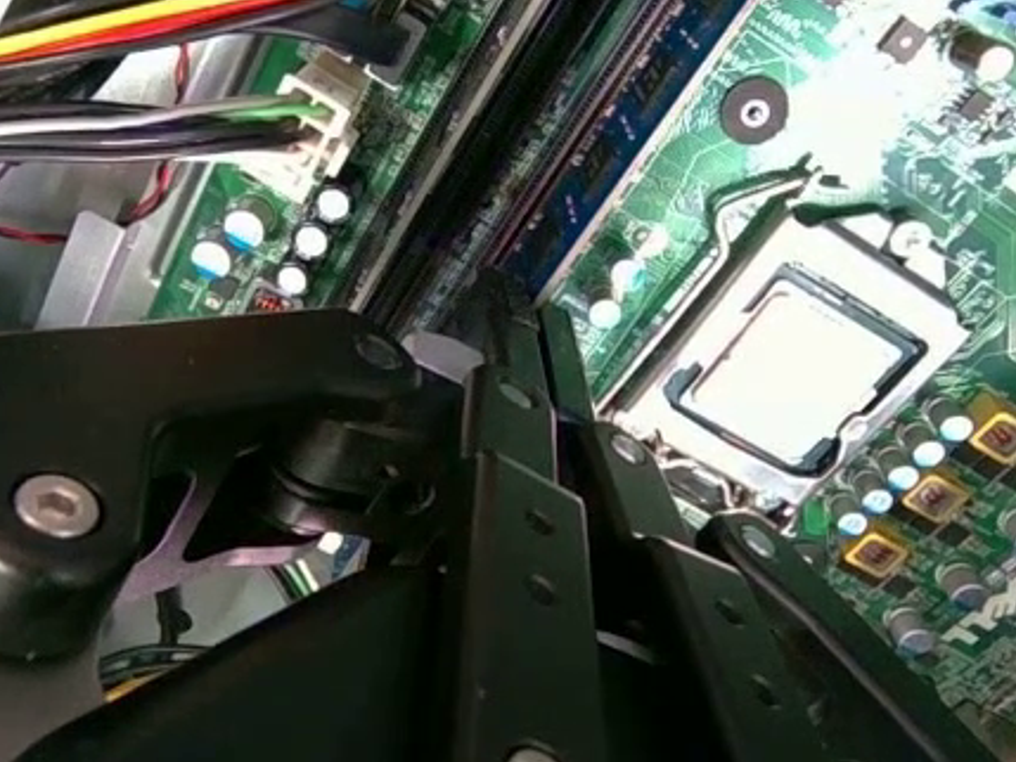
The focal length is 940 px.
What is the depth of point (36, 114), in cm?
12.5
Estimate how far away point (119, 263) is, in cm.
20.1
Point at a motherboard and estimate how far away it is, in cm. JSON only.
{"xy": [851, 176], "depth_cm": 17.1}
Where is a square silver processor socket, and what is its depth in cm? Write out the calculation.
Location: (813, 332)
Edge pixels: (711, 469), (883, 248)
Size in the image = sqrt((883 - 711)^2 + (469 - 248)^2) = 280 px
Actual size: about 5.6 cm
Distance = focal length * actual size / size in the image = 940 * 5.6 / 280 = 18.8 cm
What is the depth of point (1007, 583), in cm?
21.5
